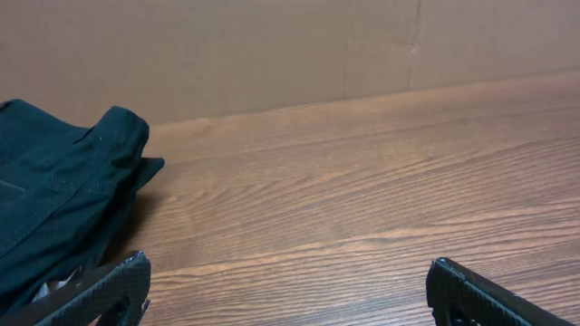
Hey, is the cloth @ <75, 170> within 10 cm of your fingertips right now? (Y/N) N
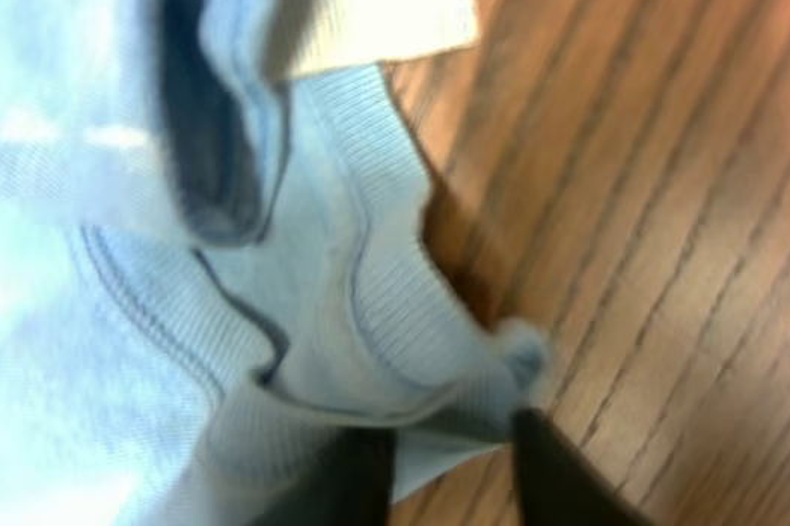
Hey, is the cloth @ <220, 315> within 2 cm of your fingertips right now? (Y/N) N
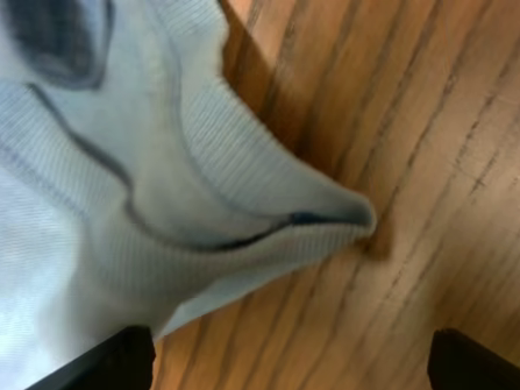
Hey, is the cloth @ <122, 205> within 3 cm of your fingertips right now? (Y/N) N
